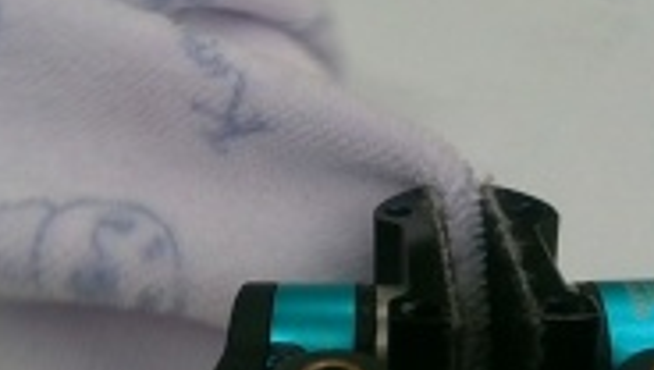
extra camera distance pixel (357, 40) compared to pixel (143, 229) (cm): 9.9
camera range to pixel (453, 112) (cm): 23.8
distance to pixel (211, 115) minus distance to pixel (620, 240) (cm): -3.0
